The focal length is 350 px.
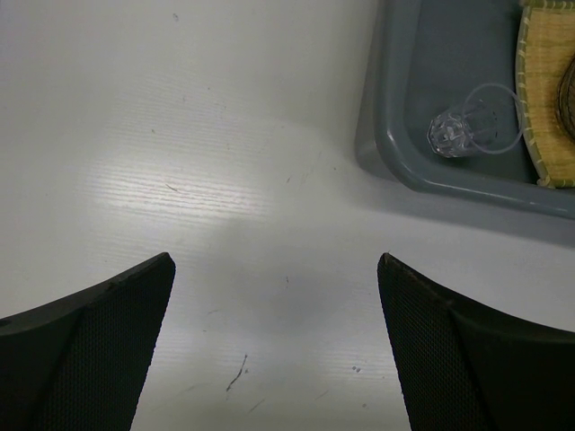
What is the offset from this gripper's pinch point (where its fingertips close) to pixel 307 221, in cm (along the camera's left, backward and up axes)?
(-2.7, -21.6, 1.4)

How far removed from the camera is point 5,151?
0.322 meters

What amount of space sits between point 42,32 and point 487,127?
46.1 cm

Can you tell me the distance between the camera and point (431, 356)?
0.303ft

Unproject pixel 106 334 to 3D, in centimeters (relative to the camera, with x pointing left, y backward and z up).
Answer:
(4.9, -9.4, -3.1)

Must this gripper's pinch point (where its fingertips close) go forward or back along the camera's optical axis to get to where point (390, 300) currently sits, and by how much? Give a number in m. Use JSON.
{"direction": "back", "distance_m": 0.022}

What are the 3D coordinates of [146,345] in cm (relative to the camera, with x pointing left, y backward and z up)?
(4.8, -12.1, -4.4)

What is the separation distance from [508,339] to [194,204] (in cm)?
31.7

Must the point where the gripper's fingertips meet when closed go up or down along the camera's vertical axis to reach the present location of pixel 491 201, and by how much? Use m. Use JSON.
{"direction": "up", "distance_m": 0.029}

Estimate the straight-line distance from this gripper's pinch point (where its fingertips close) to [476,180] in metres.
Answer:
0.162

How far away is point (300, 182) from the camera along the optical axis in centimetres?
36.5

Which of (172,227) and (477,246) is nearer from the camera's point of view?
(172,227)

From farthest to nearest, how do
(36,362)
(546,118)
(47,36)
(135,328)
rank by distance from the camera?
(546,118) > (47,36) > (135,328) > (36,362)

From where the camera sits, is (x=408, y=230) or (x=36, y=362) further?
(x=408, y=230)

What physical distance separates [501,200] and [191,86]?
291 mm

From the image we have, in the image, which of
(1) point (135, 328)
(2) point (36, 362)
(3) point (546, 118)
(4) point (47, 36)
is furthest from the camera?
(3) point (546, 118)

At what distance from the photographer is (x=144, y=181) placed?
1.119 ft

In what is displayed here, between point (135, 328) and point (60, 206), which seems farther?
point (60, 206)

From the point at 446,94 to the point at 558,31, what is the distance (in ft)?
0.473

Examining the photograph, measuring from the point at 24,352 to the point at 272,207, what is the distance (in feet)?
0.982

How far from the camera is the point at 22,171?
1.064 ft

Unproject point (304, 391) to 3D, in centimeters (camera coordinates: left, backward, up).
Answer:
(-1.7, -36.4, -17.8)

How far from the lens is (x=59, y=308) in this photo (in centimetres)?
8.8

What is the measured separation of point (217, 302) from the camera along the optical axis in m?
0.351

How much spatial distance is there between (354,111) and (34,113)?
0.312m

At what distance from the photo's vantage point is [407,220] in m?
0.383

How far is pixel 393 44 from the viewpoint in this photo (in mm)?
221
